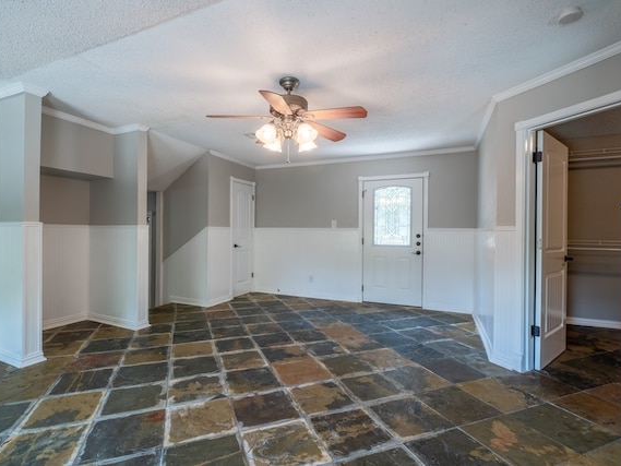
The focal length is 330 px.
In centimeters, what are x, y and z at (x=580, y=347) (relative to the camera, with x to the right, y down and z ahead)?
(263, 112, 330)

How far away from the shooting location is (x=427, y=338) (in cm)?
349

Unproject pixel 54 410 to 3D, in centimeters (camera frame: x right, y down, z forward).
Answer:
(-162, 112, 201)

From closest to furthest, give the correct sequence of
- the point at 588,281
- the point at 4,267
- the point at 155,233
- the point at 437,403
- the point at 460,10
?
the point at 460,10, the point at 437,403, the point at 4,267, the point at 588,281, the point at 155,233

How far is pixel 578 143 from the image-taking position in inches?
156

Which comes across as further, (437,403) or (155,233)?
(155,233)

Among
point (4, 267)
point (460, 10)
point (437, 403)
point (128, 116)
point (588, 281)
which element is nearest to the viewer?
point (460, 10)

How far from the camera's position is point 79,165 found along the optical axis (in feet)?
11.1

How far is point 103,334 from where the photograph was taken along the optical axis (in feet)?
11.3

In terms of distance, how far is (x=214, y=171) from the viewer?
4733mm

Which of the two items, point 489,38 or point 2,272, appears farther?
point 2,272

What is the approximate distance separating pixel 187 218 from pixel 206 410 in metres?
3.28

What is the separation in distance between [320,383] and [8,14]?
3.01 metres

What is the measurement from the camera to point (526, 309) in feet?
8.91

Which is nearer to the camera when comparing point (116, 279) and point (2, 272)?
point (2, 272)

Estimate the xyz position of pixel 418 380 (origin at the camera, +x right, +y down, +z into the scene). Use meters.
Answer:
(0.83, 1.14, 2.55)

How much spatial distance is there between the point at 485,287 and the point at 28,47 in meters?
4.34

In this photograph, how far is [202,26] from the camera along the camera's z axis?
1.83 metres

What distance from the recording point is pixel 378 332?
3679mm

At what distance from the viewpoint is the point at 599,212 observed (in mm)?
4057

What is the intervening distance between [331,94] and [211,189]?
2.57m

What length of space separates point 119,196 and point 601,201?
5.71m

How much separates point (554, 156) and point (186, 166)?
14.2 feet
